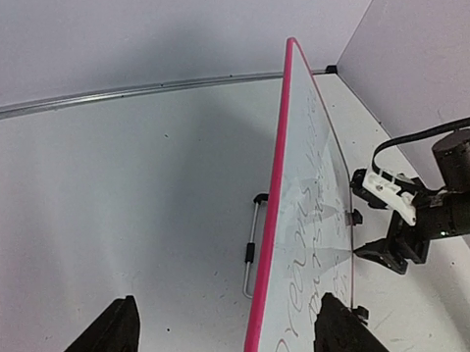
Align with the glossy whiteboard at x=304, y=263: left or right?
right
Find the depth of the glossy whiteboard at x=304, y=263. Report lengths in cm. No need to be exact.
23 cm
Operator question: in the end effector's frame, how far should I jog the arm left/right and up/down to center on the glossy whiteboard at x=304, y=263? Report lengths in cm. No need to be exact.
right 5 cm, down 9 cm
